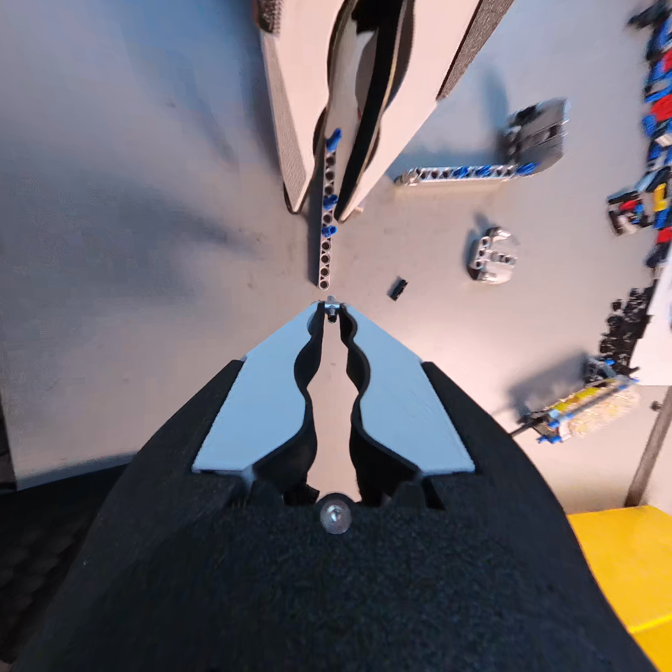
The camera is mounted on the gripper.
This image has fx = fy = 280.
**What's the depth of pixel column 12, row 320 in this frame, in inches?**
Roughly 6.0in.

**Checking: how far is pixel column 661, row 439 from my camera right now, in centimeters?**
It's roughly 33.5cm from the lens.

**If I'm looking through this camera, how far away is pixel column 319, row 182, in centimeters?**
It's roughly 17.5cm from the lens.

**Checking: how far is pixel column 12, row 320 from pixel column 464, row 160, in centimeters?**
28.9cm or so.

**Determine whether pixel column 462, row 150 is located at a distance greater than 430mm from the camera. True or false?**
False.

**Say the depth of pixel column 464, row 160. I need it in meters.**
About 0.194m.

